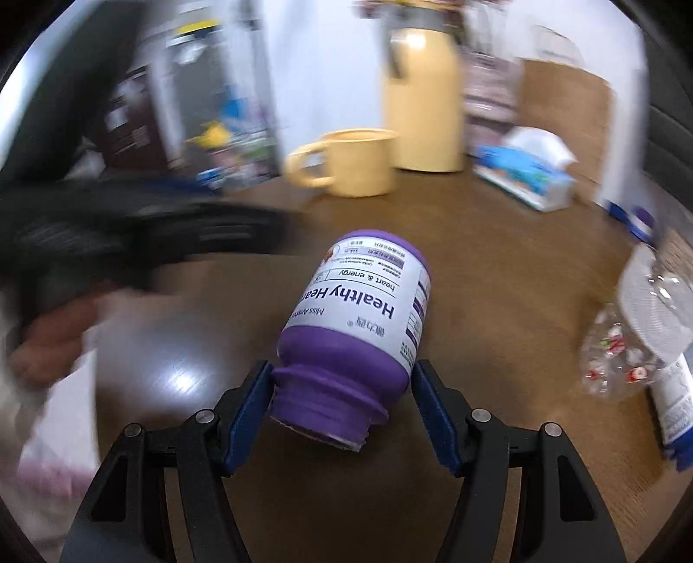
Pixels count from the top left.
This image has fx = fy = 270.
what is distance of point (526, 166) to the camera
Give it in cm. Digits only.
27.8
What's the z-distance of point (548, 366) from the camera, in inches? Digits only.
5.3
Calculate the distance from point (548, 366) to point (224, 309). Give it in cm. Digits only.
24.6
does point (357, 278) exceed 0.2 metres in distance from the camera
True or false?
false
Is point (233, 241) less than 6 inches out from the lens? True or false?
true
